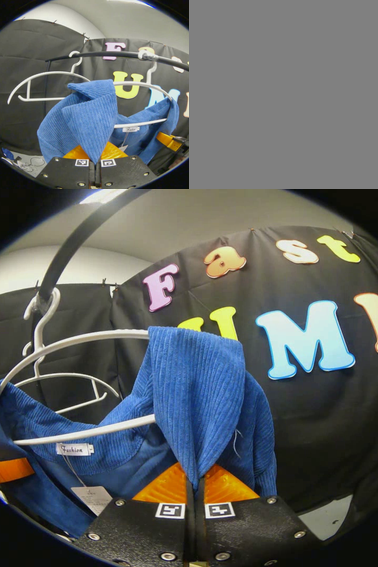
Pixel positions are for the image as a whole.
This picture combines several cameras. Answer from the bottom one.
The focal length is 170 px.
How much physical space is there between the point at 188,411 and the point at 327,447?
69.2 centimetres

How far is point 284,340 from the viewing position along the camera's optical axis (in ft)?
1.756

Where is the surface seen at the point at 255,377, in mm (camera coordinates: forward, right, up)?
(615, 259, 4)

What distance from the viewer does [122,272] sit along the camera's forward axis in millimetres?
1797

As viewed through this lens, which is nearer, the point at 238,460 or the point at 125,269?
the point at 238,460

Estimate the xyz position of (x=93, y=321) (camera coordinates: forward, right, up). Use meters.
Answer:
(0.982, -0.672, 0.452)

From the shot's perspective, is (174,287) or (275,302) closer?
(275,302)

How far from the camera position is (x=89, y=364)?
3.014ft

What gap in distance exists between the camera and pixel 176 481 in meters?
0.096

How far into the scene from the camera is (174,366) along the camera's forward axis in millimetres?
113

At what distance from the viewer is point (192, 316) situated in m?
0.763

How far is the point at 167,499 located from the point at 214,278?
880mm

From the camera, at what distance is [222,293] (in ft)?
2.173

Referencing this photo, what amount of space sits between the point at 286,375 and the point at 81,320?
48.45 inches

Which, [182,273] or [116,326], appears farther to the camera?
[116,326]

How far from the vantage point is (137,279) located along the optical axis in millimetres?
948

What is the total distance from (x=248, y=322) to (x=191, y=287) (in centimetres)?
37.6
